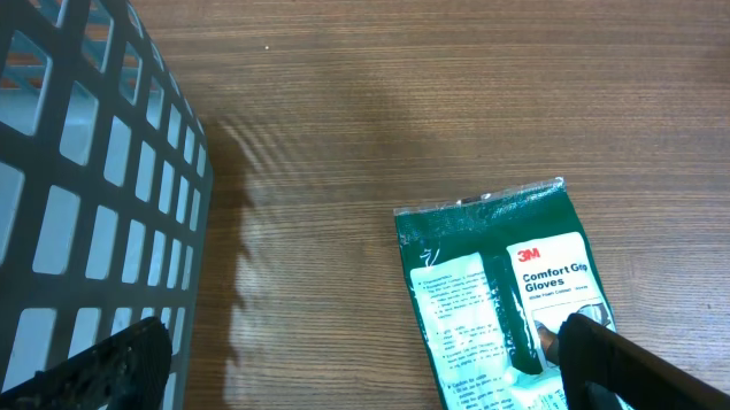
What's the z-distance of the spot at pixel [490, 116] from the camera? about 30.9 cm
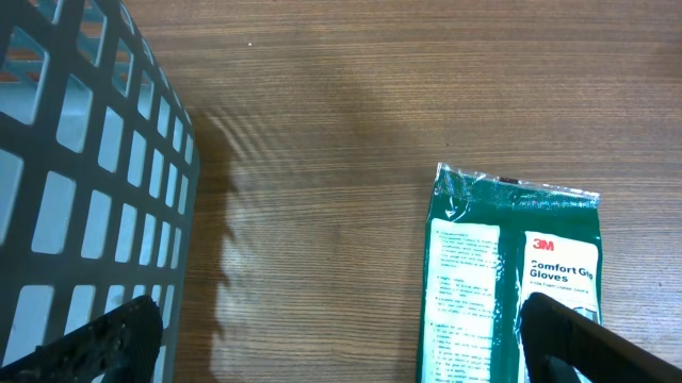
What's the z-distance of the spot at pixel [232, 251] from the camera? about 27.5 cm
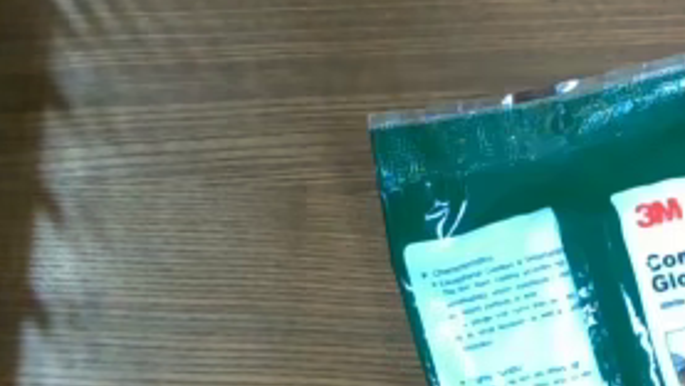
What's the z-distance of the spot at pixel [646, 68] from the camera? about 29.3 cm
